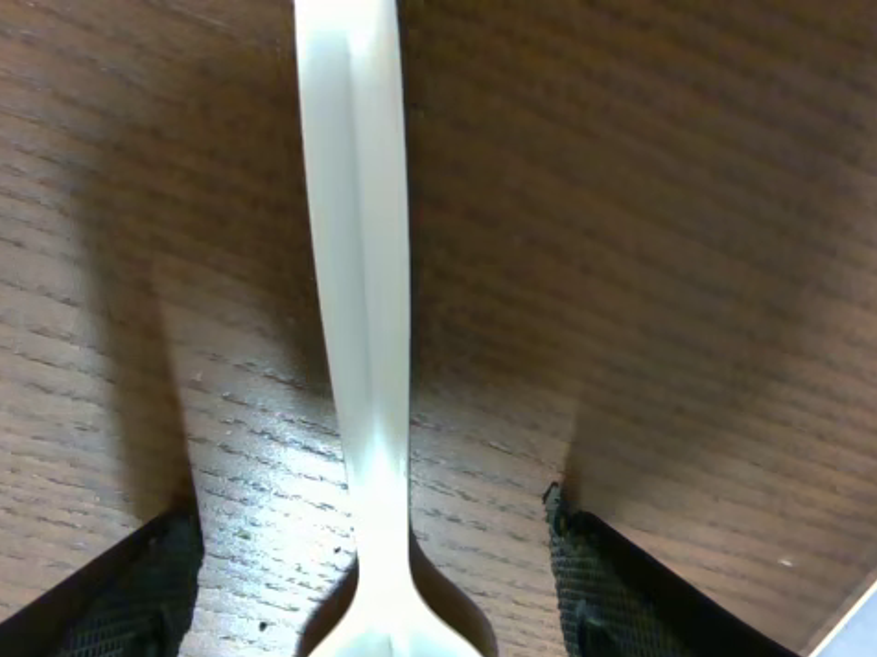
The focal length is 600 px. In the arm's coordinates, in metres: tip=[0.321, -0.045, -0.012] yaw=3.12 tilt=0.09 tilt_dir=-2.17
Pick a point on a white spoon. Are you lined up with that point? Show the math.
White spoon: at (391, 628)
Going straight down, the gripper lands at: (363, 543)
Error right in the picture: about 0.004 m
Error up in the picture: about -0.018 m
Picture right, in the arm's axes = (cos(yaw), sin(yaw)) = (cos(3.12), sin(3.12)) = (-1.000, 0.022)
Picture up, in the arm's axes = (-sin(yaw), cos(yaw)) = (-0.022, -1.000)
Move = error right * picture right + error up * picture up = 0.004 * (-1.000, 0.022) + (-0.018) * (-0.022, -1.000) = (-0.004, 0.018) m
Goal = tip + move = (0.321, -0.045) + (-0.004, 0.018) = (0.317, -0.027) m
Length of the move = sqrt((-0.004)^2 + 0.018^2) = 0.018 m
Lined up (within 0.02 m)? 0.018 < 0.02, so yes
